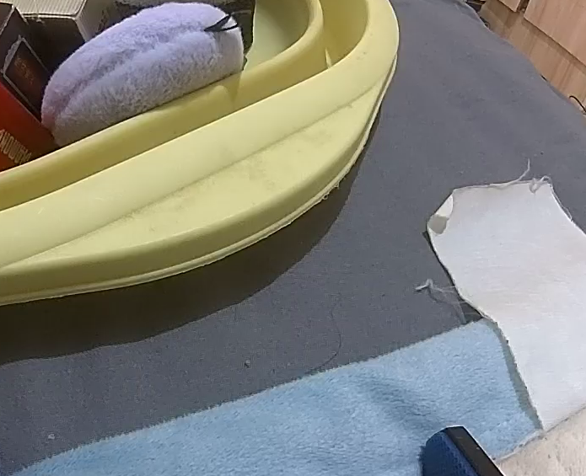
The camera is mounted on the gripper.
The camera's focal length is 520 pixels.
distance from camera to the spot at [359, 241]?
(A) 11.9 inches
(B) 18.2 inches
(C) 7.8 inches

(C)

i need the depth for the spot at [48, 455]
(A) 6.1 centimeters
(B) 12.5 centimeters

(B)

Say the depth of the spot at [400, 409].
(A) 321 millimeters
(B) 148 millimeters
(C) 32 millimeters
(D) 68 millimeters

(B)

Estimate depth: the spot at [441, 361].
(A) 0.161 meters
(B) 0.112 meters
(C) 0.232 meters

(A)

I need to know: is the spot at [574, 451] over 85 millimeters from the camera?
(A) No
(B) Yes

(B)

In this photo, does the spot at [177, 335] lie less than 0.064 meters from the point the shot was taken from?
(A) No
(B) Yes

(A)

